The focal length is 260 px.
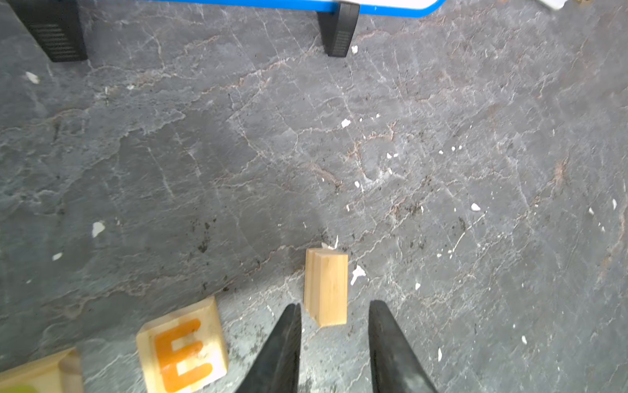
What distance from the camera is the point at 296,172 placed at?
15.4 cm

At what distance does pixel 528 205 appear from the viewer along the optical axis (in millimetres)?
213

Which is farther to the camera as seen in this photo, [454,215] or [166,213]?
[454,215]

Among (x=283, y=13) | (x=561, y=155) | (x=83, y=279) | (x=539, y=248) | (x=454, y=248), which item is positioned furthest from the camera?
(x=561, y=155)

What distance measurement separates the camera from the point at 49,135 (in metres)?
0.122

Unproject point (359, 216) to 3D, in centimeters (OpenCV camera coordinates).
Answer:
(3.0, 1.1, 16.4)

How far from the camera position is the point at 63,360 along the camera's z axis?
4.47 inches

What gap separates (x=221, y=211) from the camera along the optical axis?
14.1cm

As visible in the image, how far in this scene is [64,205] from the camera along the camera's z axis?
123mm

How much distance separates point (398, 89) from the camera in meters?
0.180

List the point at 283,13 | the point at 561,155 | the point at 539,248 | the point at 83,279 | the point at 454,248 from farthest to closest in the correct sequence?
the point at 561,155 → the point at 539,248 → the point at 454,248 → the point at 283,13 → the point at 83,279

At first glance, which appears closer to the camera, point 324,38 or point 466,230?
point 324,38

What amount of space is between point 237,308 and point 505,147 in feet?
0.771

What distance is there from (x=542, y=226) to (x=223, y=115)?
0.890ft

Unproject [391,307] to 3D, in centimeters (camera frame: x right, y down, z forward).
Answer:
(5.0, 6.5, 16.7)

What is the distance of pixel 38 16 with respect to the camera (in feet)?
0.345

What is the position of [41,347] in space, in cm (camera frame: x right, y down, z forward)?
(-10.9, 5.6, 12.0)

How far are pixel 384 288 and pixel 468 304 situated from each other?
7.2 centimetres

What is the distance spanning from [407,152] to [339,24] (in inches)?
3.52

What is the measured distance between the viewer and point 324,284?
4.87 inches

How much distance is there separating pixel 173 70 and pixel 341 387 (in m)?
0.186

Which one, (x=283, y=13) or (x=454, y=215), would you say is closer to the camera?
(x=283, y=13)

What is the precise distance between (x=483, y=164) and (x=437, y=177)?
51mm
